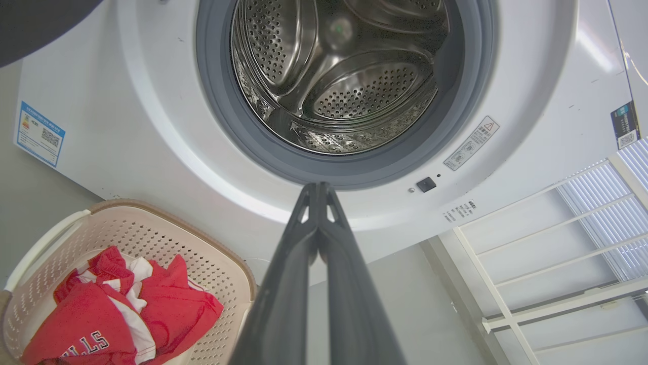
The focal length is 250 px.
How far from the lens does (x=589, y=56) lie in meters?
0.237

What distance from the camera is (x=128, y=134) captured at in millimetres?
352

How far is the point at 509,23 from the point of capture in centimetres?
24.4

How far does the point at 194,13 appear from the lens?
0.883 ft

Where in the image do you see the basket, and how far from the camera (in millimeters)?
(152,238), 419 millimeters

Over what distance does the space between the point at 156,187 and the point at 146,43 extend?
0.228 m

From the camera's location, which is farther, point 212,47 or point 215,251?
point 215,251

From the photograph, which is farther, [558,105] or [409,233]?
[409,233]

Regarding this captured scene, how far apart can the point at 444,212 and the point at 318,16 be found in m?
0.582

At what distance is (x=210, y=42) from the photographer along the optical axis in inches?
11.25

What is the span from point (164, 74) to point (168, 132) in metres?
0.081

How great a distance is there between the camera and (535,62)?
259 millimetres

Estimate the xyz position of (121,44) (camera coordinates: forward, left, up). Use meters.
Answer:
(0.277, 0.235, 0.151)

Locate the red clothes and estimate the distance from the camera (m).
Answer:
[95, 320], 0.299 m

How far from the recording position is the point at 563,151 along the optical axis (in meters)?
0.300

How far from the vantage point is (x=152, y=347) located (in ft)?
1.135

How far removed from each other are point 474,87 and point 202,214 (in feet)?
1.489

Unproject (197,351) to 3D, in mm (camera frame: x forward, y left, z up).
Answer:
(431, 227, -316)
